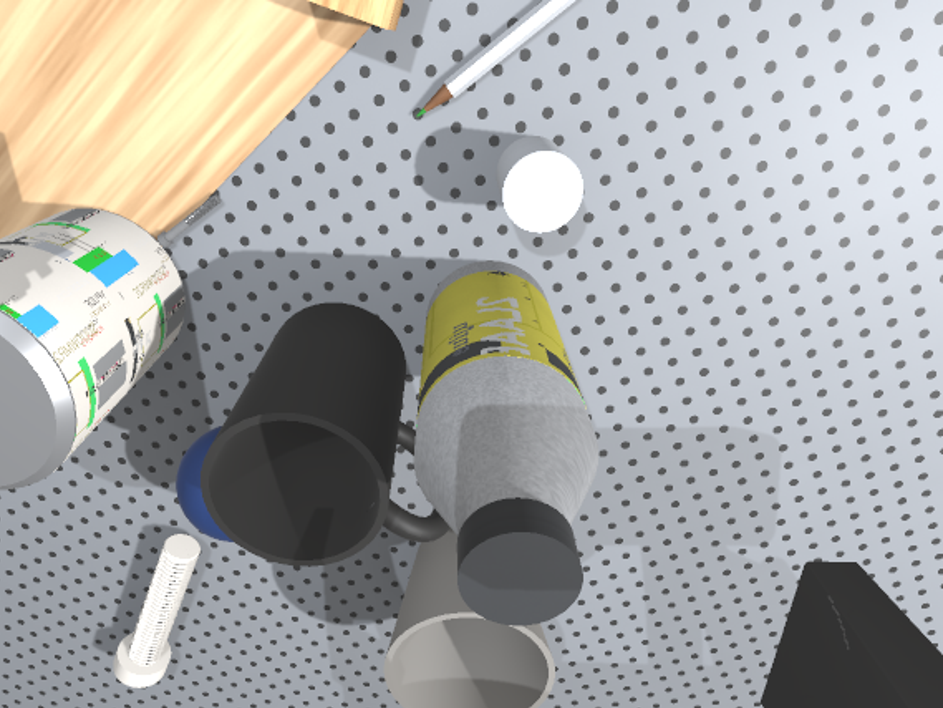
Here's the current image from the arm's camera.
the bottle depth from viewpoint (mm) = 179
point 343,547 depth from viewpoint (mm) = 246
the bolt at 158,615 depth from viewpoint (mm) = 377
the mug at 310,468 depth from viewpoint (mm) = 298
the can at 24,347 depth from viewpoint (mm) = 202
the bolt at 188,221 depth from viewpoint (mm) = 287
